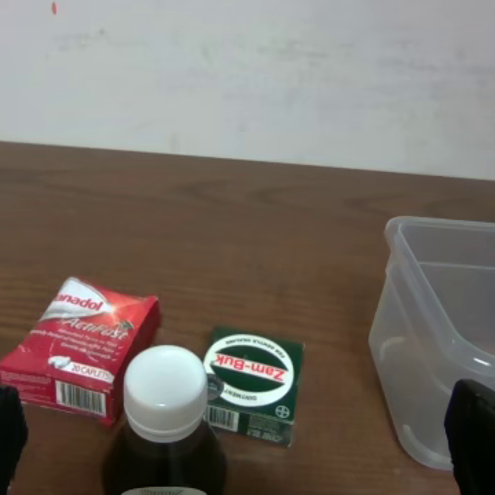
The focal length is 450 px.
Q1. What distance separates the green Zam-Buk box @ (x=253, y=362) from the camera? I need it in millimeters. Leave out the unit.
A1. 279

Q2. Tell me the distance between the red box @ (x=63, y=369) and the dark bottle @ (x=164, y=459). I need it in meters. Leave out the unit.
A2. 0.113

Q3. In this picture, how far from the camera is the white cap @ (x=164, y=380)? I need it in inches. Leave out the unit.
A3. 6.3

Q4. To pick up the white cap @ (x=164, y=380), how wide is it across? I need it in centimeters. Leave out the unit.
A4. 2.9

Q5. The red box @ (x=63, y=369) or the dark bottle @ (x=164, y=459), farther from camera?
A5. red box

